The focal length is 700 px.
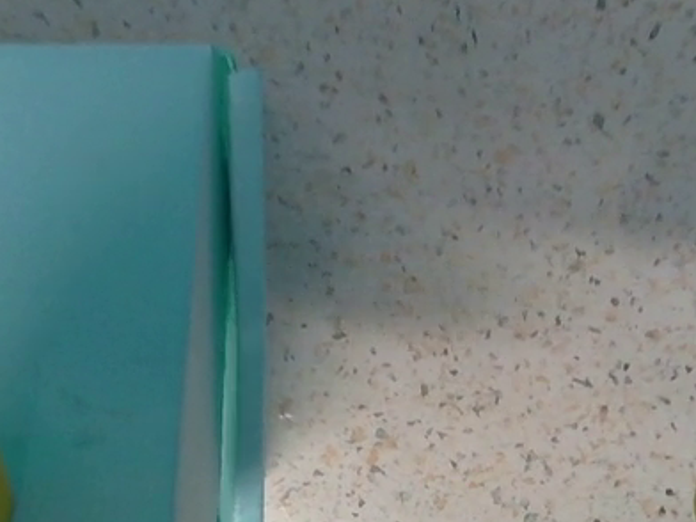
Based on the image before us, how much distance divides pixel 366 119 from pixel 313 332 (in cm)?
5.6

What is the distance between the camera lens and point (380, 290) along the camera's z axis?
18.0 cm

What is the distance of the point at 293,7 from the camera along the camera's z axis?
0.17 meters

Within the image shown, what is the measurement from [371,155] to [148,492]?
0.332 ft

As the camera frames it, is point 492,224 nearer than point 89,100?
No

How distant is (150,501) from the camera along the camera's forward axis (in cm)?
10.6

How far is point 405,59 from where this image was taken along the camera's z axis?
177 mm

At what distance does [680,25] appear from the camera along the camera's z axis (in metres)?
0.18

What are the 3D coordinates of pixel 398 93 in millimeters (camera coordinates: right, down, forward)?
(13, -43, 177)

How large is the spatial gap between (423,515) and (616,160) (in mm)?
106

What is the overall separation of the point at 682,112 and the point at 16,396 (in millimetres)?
169

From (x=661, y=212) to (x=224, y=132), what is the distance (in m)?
0.12

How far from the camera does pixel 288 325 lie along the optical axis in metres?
0.18

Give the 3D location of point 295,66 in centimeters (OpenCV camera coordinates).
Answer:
(-1.3, -5.0, 17.5)

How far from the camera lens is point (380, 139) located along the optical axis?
0.18 m

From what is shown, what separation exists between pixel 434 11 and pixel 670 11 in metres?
0.06

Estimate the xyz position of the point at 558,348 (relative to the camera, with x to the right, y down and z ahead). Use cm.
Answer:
(5.5, 2.3, 18.4)

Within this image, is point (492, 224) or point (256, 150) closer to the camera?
point (256, 150)

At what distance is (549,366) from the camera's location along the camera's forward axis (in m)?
0.18

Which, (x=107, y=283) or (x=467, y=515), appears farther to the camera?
(x=467, y=515)

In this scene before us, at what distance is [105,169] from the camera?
12.4 centimetres
